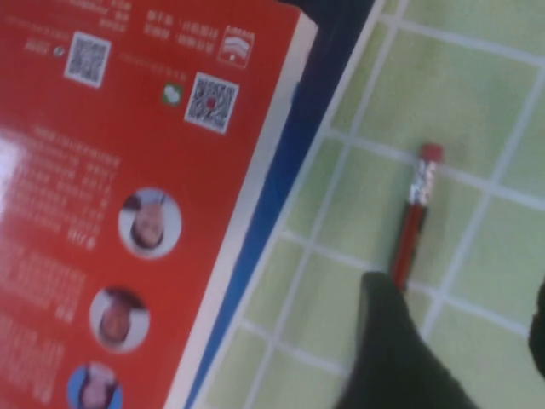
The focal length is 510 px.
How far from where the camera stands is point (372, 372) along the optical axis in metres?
0.07

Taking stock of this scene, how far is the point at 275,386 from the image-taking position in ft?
0.67

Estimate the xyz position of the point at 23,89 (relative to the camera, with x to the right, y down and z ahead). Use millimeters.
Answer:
(-88, -44, 189)

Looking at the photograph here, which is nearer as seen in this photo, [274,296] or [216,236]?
[216,236]

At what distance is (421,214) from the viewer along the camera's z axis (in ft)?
0.59

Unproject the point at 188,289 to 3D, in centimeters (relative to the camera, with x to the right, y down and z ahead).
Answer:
(-2.6, 2.7, 17.5)

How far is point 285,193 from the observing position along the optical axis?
188 mm

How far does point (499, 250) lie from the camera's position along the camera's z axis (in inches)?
6.80

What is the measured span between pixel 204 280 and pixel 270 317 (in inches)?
1.61

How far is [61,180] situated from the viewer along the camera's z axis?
18.6 cm

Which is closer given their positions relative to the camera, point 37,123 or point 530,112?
point 530,112

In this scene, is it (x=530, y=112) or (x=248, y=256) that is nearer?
(x=530, y=112)

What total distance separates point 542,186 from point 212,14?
0.12 metres

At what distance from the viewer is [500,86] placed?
0.550 feet

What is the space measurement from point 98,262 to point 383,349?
130 millimetres

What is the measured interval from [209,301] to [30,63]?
0.11 meters

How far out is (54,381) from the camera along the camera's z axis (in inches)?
7.56

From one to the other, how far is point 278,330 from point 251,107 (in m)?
0.09

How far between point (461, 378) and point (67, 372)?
16.0 cm

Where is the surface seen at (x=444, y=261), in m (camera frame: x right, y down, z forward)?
(0.062, 0.018, 0.179)

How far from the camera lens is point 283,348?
20.2 cm
